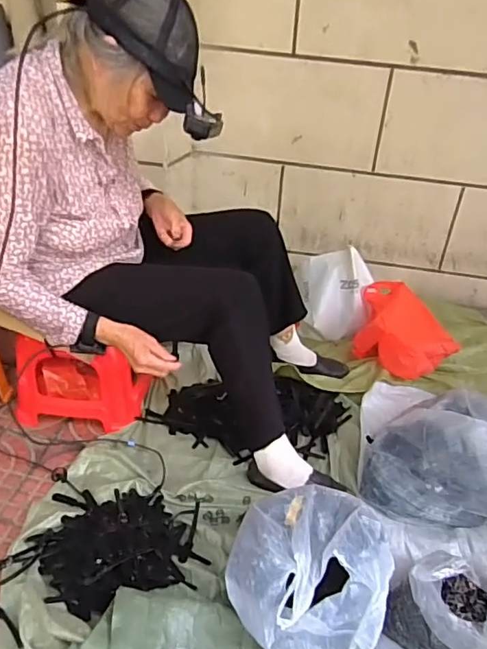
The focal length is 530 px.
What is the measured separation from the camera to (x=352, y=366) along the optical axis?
1506 mm

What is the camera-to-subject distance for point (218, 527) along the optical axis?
1.032m

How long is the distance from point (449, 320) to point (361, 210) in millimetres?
458

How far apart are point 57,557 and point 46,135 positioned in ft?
2.400

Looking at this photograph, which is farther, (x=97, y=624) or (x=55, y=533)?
(x=55, y=533)

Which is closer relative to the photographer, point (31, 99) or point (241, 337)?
point (31, 99)

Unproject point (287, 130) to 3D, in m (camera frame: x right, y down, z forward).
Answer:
(0.138, -0.572, 1.701)

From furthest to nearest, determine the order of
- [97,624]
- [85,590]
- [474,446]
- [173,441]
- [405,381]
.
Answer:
1. [405,381]
2. [173,441]
3. [474,446]
4. [85,590]
5. [97,624]

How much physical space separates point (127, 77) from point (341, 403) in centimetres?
88.7

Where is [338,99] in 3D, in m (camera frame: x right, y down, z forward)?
(0.281, -0.641, 1.644)

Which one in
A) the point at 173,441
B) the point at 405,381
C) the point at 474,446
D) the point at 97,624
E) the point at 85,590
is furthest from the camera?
the point at 405,381

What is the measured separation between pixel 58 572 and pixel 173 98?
845mm

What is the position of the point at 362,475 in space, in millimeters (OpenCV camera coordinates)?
(268, 339, 1132)

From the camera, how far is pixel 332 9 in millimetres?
1548

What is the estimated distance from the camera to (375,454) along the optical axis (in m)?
1.127

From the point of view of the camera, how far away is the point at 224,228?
131.4 centimetres

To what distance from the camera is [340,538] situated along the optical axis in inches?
33.29

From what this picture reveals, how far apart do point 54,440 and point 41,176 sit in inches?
23.64

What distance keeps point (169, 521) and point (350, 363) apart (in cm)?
73.0

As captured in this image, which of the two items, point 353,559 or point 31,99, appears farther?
point 31,99

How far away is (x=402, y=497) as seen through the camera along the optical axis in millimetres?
1063

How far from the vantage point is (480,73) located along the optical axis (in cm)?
151.2

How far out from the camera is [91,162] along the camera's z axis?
1.021 m
